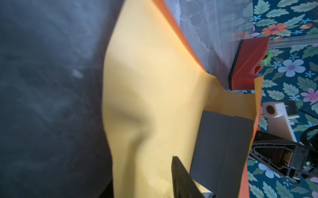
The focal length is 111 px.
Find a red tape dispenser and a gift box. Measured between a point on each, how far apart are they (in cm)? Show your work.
Red tape dispenser: at (248, 65), depth ≈ 31.2 cm
Gift box: at (222, 150), depth ≈ 18.5 cm
Gap across the image ≈ 22.9 cm
Depth gap = 31.2 − 18.5 = 12.7 cm
Distance = √(gap across the image² + depth gap²) = √(22.9² + 12.7²) = 26.2 cm
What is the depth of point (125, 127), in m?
0.091
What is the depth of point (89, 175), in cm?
7.9
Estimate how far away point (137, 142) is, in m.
0.102
